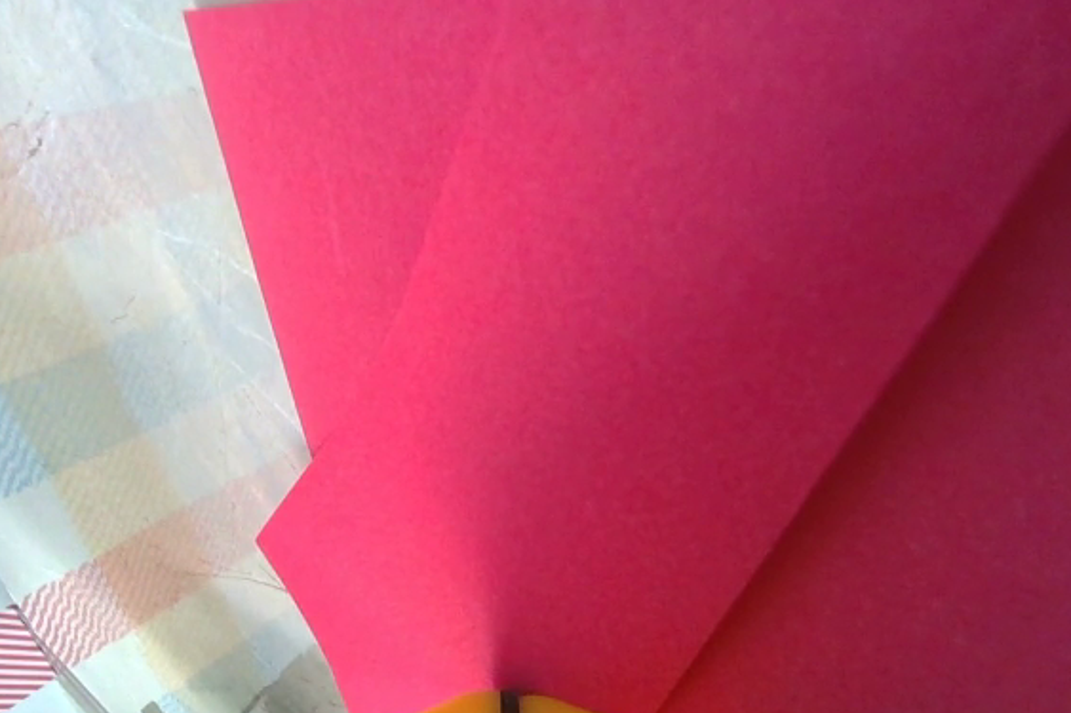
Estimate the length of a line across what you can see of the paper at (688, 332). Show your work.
True span ≈ 3.4 cm
Endpoints: (452, 167), (843, 441)
Span in the image = √((843 - 452)² + (441 - 167)²) = 477 px
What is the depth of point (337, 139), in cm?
6.5
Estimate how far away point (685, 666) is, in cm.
6.7
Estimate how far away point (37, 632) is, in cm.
59.2
